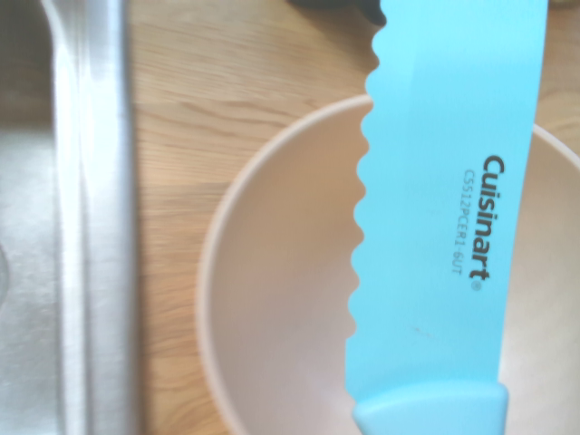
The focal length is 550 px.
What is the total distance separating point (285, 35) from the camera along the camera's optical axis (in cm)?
34.4

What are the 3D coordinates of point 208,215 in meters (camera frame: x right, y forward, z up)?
(-0.049, 0.325, -0.002)

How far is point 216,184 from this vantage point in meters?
0.327

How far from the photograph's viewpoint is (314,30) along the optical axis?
0.347 m

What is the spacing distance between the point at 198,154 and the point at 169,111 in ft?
0.104

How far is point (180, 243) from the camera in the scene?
1.056 ft

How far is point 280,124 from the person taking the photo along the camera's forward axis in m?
0.335

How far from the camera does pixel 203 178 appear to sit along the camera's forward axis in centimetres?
32.7

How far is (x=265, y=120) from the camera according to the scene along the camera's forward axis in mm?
334

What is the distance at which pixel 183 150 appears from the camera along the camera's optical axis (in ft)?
1.077

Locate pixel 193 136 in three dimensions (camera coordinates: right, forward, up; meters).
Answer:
(-0.059, 0.330, 0.046)

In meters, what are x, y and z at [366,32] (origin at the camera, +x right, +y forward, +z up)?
(0.048, 0.351, 0.114)

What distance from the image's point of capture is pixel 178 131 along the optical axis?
0.329 metres
